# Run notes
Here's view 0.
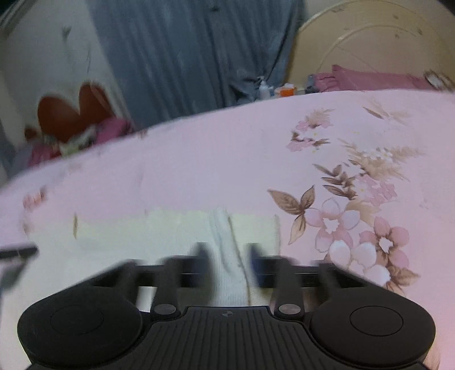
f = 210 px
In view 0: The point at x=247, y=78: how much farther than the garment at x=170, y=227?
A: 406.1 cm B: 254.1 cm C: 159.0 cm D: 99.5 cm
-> D
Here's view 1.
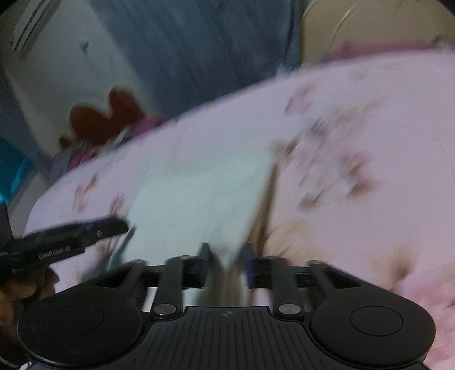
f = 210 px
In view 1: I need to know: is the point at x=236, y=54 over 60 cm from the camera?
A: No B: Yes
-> B
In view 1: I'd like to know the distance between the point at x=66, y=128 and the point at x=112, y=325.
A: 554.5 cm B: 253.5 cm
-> B
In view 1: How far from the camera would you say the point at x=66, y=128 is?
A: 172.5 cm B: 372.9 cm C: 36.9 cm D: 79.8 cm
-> A
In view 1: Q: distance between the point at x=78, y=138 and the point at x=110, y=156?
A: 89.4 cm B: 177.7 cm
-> B
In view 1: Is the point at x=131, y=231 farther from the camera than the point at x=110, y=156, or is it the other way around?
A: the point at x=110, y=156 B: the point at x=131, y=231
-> A
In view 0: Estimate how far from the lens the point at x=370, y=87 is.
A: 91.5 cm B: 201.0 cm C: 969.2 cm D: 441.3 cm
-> A
